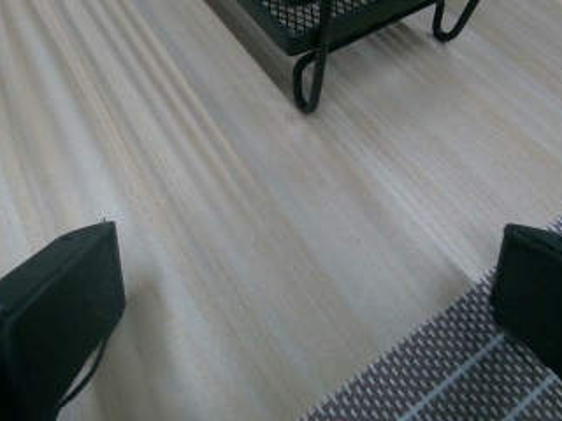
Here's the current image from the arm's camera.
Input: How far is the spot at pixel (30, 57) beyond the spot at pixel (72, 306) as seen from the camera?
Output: 0.069 metres
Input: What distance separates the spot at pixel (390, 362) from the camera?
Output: 0.090 metres
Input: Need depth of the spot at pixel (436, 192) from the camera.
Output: 0.112 metres
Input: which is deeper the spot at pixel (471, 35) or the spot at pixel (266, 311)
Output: The spot at pixel (471, 35)
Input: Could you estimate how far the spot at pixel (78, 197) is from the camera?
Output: 0.109 metres
